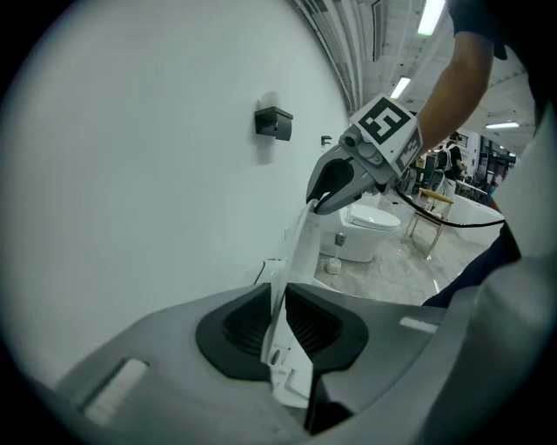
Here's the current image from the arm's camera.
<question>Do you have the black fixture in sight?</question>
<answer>yes</answer>
